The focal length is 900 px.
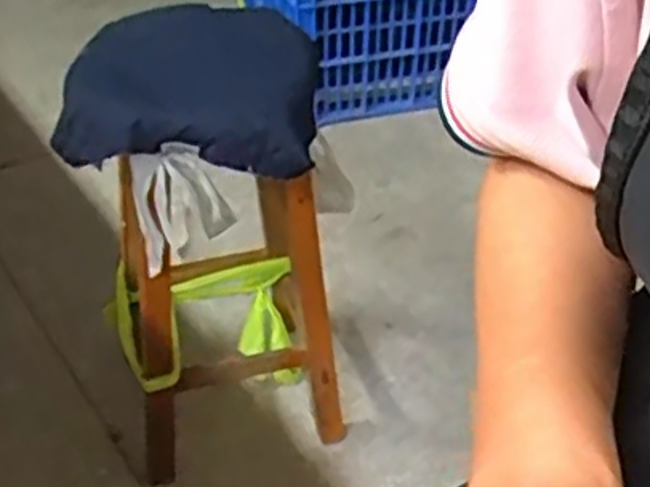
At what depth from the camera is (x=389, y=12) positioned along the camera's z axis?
1.850 metres

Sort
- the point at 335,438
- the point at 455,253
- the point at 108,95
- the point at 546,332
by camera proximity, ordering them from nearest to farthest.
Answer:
the point at 546,332 → the point at 108,95 → the point at 335,438 → the point at 455,253

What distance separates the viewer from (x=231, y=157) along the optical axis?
939mm

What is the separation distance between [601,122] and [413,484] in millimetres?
1110

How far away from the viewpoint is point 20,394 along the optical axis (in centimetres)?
147.5

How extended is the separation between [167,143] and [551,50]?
0.657 meters

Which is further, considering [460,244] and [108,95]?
[460,244]

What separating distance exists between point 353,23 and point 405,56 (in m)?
0.180

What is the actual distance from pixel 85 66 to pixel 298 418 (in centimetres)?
70.4

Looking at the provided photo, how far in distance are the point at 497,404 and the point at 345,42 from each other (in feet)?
5.305

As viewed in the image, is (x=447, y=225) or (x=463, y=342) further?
(x=447, y=225)

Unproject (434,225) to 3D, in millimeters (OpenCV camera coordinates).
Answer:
(215, -36, 1771)

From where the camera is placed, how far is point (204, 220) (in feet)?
3.308

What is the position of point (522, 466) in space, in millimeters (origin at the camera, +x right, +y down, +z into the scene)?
(59, 67, 271)

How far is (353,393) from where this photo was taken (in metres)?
1.416

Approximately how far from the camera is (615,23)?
27.2 cm

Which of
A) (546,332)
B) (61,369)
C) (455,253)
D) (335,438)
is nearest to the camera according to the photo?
(546,332)

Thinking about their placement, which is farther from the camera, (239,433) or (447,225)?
(447,225)

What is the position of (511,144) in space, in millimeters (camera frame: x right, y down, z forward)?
(72, -38, 348)

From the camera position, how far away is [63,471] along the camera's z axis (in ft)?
4.463

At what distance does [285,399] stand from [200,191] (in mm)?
541

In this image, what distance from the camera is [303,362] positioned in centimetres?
126.7

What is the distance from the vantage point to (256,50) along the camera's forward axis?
40.15 inches
